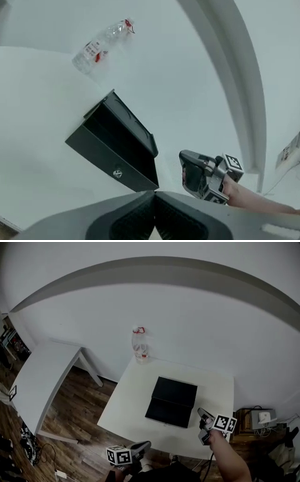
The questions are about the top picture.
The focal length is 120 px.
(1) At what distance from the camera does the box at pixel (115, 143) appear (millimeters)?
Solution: 327 millimeters
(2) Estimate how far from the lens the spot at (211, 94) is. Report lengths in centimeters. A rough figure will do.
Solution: 66 centimeters
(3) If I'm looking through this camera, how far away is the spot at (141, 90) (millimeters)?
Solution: 618 millimeters
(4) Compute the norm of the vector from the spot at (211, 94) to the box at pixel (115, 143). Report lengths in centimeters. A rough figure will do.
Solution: 61 centimeters
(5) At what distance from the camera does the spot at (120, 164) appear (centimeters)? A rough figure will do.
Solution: 23 centimeters
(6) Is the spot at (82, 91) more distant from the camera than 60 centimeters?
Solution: No
